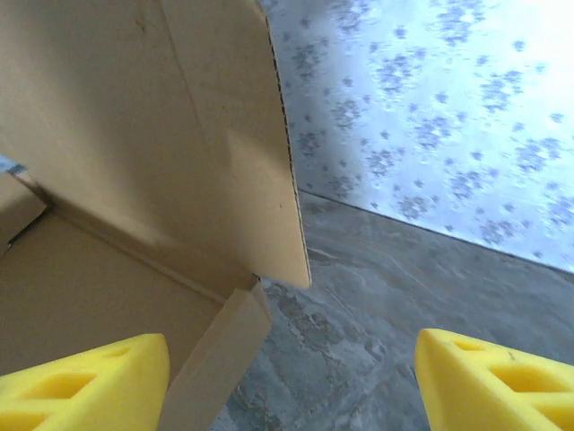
**Question:** Give me the depth of the spot at pixel (x=82, y=219). Tell me briefly.
**Answer:** I'd estimate 33.0 cm.

**Question:** Give the depth of the spot at pixel (x=326, y=382) relative to the camera. Tell me briefly.
**Answer:** Roughly 39.1 cm.

**Question:** The spot at pixel (x=230, y=400) is how far from the camera? Tell me briefly.
**Answer:** 38.3 cm, roughly.

**Question:** What's the depth to the spot at pixel (x=132, y=370)? Tell me briefly.
**Answer:** 7.5 cm.

